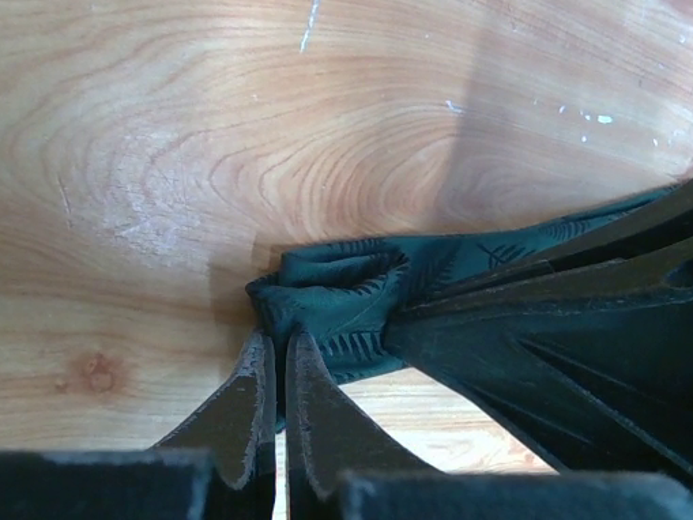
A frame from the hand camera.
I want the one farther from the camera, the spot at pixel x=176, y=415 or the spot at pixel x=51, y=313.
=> the spot at pixel x=176, y=415
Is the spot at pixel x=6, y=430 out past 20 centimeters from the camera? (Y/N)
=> N
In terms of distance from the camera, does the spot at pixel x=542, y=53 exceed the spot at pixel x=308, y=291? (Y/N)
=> Y
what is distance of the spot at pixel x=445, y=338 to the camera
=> 15.7 centimeters
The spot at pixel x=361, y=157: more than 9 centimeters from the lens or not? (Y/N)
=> Y
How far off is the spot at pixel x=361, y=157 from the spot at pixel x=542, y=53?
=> 8.0 centimeters
